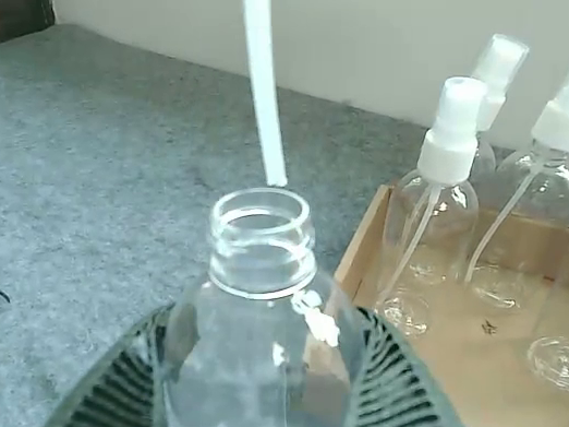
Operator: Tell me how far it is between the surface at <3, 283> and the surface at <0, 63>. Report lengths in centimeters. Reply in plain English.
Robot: Straight-line distance, the surface at <3, 283> to the surface at <0, 63>: 41.4 centimeters.
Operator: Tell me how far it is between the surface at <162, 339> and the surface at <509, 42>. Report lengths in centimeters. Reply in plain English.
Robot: Straight-line distance, the surface at <162, 339> to the surface at <509, 42>: 20.4 centimeters.
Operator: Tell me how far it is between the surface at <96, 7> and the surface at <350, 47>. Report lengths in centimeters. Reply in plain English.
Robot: Straight-line distance, the surface at <96, 7> to the surface at <350, 47>: 37.6 centimeters.
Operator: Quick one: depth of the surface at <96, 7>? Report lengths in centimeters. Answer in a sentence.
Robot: Along the camera's viewing axis, the surface at <96, 7> is 66.1 centimeters out.
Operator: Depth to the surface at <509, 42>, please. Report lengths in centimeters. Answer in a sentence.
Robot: In camera coordinates, the surface at <509, 42> has a depth of 22.5 centimeters.
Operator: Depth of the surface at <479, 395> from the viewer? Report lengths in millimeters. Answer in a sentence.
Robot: Looking through the camera, the surface at <479, 395> is about 247 millimeters away.
